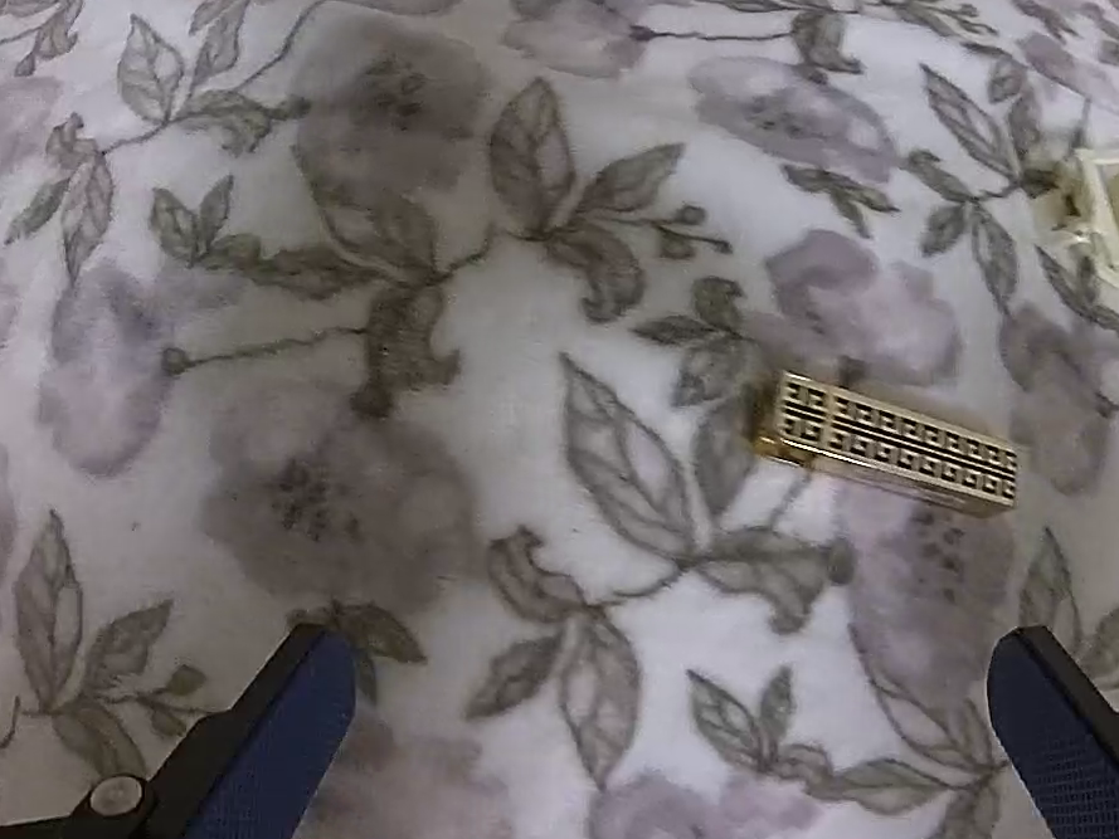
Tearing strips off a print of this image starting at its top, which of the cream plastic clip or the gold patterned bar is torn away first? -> The cream plastic clip
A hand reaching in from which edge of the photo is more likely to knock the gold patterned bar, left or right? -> Right
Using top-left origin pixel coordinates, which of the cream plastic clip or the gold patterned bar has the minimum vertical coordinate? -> The cream plastic clip
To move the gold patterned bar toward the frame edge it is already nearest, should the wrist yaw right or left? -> Left
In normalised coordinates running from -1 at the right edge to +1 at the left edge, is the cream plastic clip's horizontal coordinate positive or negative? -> Negative
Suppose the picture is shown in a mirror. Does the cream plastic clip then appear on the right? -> No
